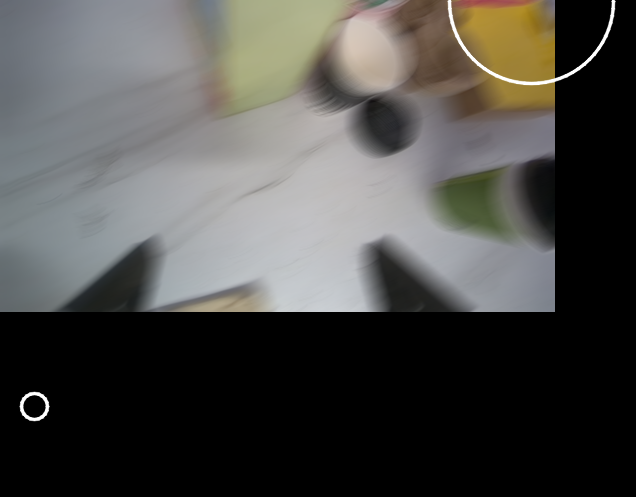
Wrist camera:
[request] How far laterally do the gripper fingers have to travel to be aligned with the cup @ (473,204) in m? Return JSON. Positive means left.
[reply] {"left_m": -0.258}
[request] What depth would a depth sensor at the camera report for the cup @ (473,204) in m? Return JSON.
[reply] {"value_m": 0.261}
